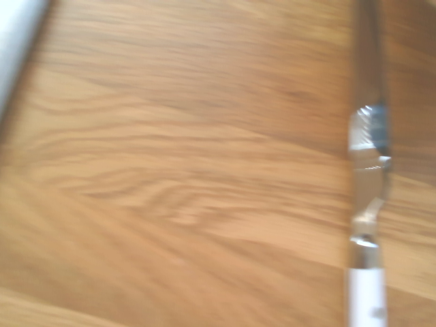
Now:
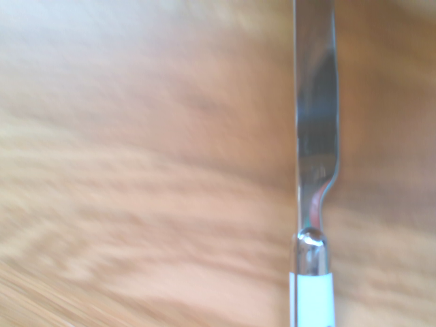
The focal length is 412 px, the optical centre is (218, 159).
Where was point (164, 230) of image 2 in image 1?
[256, 188]
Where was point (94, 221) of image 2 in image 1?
[201, 179]
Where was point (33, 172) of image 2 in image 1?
[155, 140]
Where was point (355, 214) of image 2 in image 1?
[407, 177]
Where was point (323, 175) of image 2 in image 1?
[383, 146]
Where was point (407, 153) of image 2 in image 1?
out of view
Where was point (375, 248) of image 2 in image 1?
[421, 205]
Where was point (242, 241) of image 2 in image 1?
[317, 198]
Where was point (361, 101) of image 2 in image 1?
[413, 89]
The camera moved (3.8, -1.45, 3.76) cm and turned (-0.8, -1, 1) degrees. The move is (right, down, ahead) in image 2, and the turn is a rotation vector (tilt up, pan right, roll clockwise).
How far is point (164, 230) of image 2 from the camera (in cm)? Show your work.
Same point in image 1: (256, 188)
Lens distortion: small
With the camera's turn undone = (256, 188) rotated by (0.8, 1, -1) degrees = (264, 182)
Shift in x = 264 - 164 = 100 px
Pixels from centre = 264 - 218 = 46 px
Depth = (focal length * move right - pixels from centre * move ahead) / shift = (412 * 3.8 - 46 * 3.76) / 100 = (1565.6 - 172.96) / 100 = 1392.64 / 100 = 13.9 cm
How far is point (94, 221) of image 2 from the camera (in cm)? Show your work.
Same point in image 1: (201, 179)
Lens distortion: small
With the camera's turn undone = (201, 179) rotated by (0.8, 1, -1) degrees = (209, 173)
Shift in x = 209 - 94 = 115 px
Pixels from centre = 209 - 218 = -9 px
Depth = (focal length * move right - pixels from centre * move ahead) / shift = (412 * 3.8 - (-9) * 3.76) / 115 = (1565.6 - (-33.84)) / 115 = 1599.44 / 115 = 13.9 cm
